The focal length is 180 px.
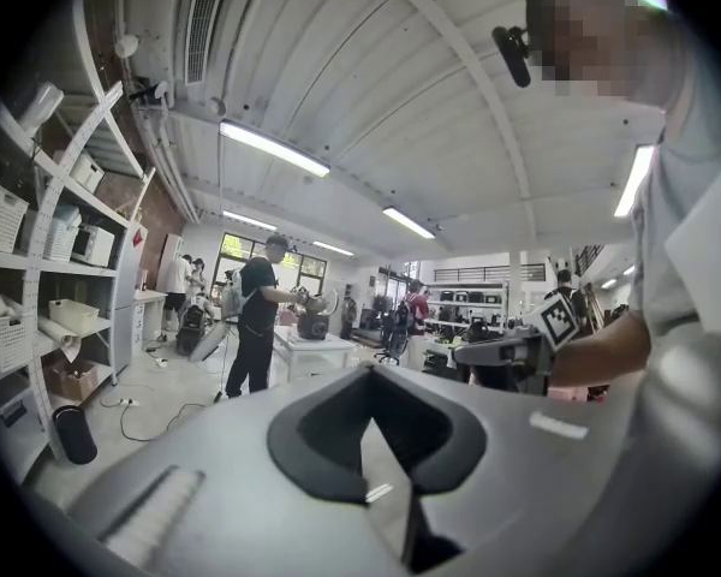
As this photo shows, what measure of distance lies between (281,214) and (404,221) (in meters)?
2.615

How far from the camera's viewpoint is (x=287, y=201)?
3.191m

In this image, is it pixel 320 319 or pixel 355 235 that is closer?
pixel 320 319

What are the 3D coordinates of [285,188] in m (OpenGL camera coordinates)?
(-1.314, 1.726, -2.732)

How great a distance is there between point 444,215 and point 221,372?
4274 mm

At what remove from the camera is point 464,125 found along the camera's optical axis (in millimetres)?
1183

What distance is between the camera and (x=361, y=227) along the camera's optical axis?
13.294 feet

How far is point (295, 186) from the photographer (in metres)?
2.690

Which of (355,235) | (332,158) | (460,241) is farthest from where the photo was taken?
(355,235)

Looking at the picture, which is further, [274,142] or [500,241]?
[500,241]

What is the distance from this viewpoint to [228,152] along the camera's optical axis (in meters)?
1.815

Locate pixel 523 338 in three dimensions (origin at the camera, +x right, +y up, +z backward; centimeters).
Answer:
(22.6, -7.3, -19.6)

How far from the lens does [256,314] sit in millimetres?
1281

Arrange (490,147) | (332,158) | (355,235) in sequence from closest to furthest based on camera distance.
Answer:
(490,147) < (332,158) < (355,235)

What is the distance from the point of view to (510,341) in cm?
20.4

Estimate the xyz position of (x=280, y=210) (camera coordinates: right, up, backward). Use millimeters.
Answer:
(-1743, 1665, -3525)

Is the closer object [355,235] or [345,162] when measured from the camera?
[345,162]

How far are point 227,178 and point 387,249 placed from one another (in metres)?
4.147

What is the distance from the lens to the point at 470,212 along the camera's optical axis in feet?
8.611

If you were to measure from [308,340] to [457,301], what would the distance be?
3.201 metres

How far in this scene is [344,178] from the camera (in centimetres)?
221.3

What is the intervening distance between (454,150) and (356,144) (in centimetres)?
111.9

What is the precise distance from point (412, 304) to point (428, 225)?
173.9 cm
